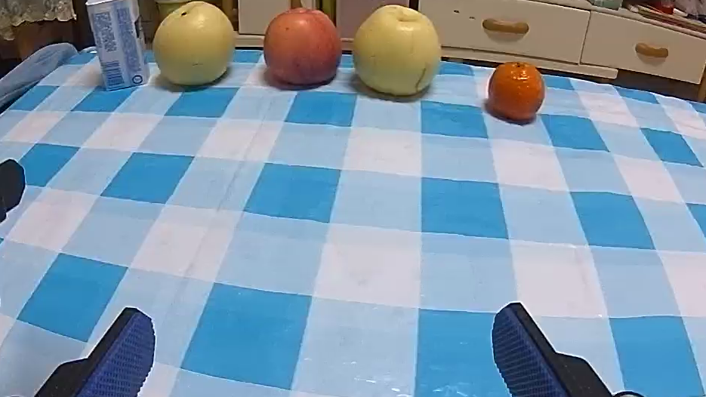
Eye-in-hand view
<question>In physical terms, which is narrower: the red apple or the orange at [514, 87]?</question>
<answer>the orange</answer>
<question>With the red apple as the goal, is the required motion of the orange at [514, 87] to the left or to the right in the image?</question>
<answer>left</answer>
